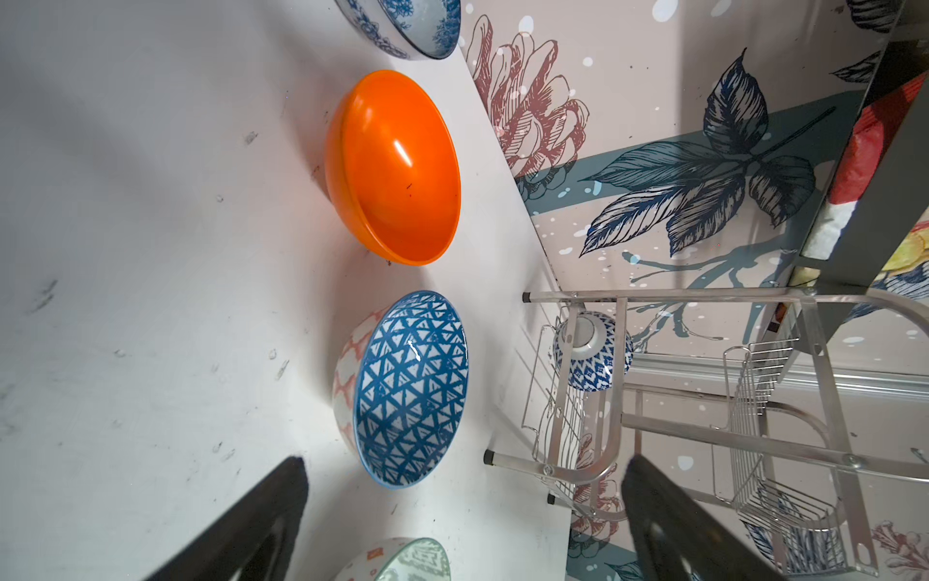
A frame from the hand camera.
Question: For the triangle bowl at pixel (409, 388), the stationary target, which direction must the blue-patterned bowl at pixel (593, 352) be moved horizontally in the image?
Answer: left

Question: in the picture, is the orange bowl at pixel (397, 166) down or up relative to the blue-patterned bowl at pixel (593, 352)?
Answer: up

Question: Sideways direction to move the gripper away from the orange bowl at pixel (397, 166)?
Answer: right

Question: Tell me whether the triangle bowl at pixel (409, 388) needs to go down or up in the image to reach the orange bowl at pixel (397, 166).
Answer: up

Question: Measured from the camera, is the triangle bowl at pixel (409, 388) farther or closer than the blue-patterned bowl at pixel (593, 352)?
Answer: closer

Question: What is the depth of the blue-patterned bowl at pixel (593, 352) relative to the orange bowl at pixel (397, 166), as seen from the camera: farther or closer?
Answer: farther

